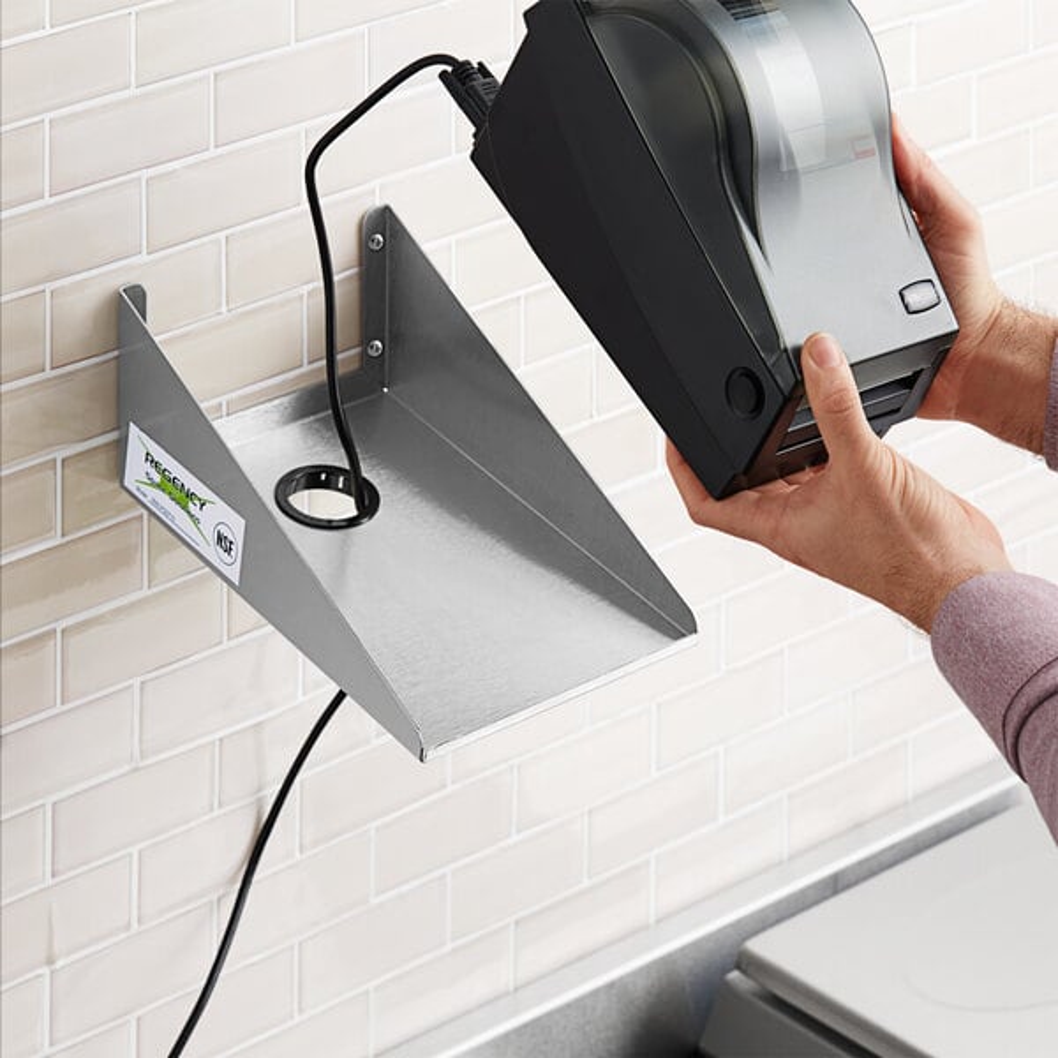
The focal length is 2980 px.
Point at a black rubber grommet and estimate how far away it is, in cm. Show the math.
Position in the image: (325, 485)
Edge pixels: (275, 487), (381, 505)
Apparent size = √((381 - 275)² + (505 - 487)²) = 108 px
Actual size ≈ 7.2 cm
Distance = focal length · actual size / apparent size = 2980 · 7.2 / 108 = 198.7 cm
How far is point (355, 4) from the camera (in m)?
1.99
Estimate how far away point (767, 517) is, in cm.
181.0
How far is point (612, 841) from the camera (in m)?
2.38
